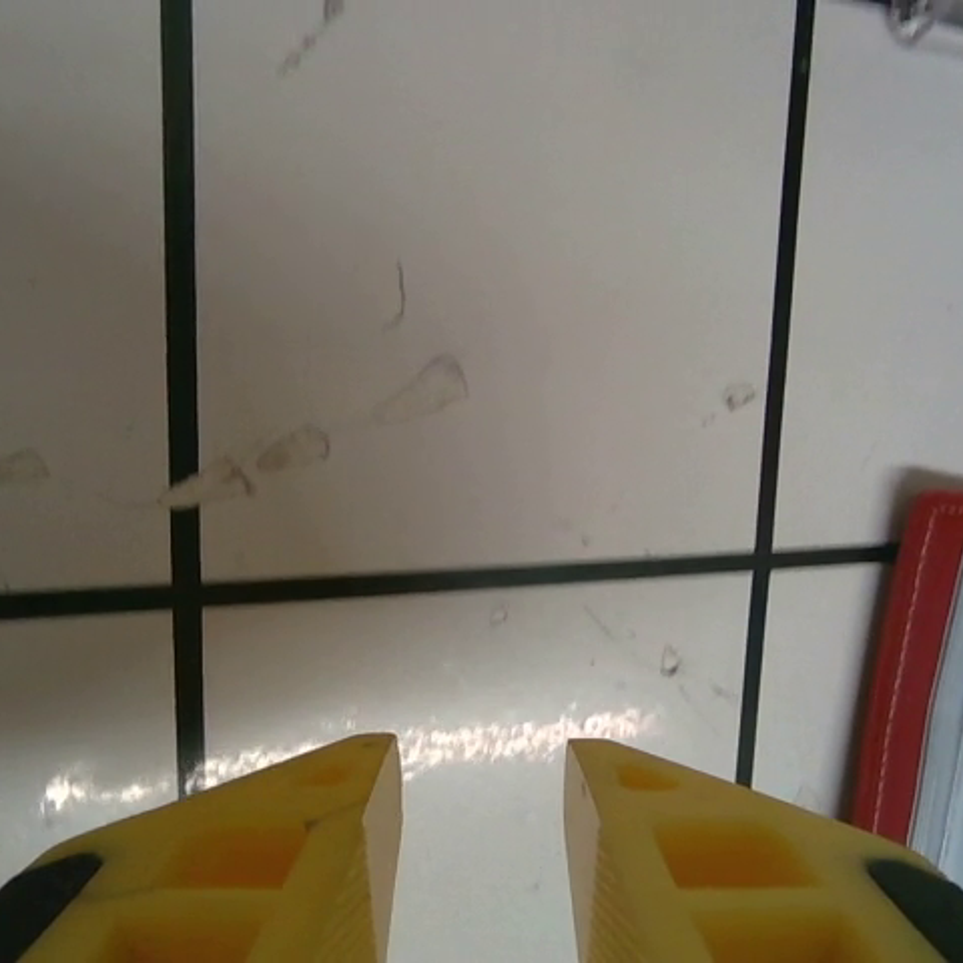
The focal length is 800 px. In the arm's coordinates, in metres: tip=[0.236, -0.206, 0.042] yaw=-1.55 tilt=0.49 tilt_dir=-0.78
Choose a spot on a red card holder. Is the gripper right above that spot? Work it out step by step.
Red card holder: at (945, 516)
Where the gripper would land: (404, 676)
Error right in the image ≈ 0.105 m
Error up in the image ≈ 0.020 m
Image right, in the arm's axes = (cos(yaw), sin(yaw)) = (cos(-1.55), sin(-1.55)) = (0.021, -1.000)
Image up, in the arm's axes = (-sin(yaw), cos(yaw)) = (1.000, 0.021)
Move = error right × image right + error up × image up = 0.105 × (0.021, -1.000) + 0.020 × (1.000, 0.021) = (0.022, -0.105) m
Target = tip + move = (0.236, -0.206) + (0.022, -0.105) = (0.258, -0.311) m
Length of the move = √(0.022² + (-0.105)²) = 0.107 m
Lined up (within 0.02 m)? 0.107 ≥ 0.02, so no
